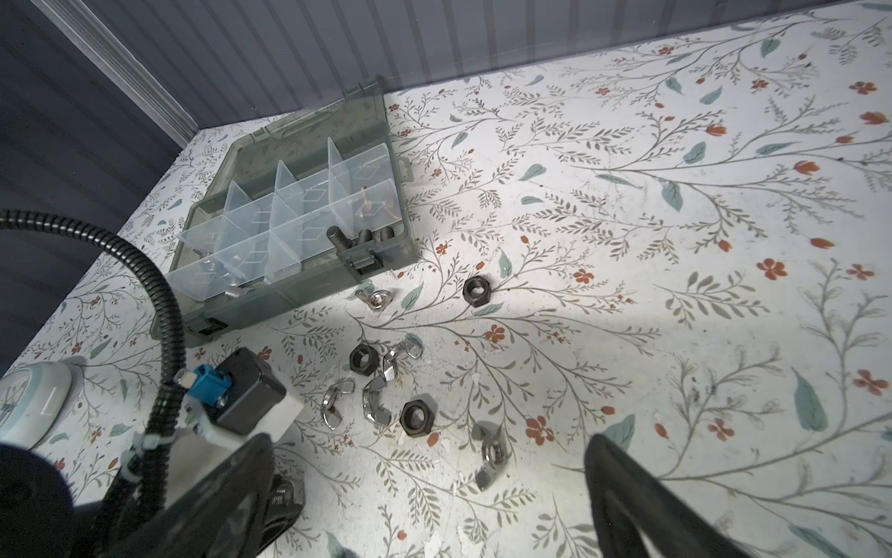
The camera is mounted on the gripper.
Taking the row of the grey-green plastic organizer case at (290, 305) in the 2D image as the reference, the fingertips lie below it.
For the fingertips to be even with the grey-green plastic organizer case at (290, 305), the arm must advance 23 cm.
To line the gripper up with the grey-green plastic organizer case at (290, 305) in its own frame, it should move 16 cm to the left and 9 cm down.
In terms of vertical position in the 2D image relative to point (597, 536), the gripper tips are further up.
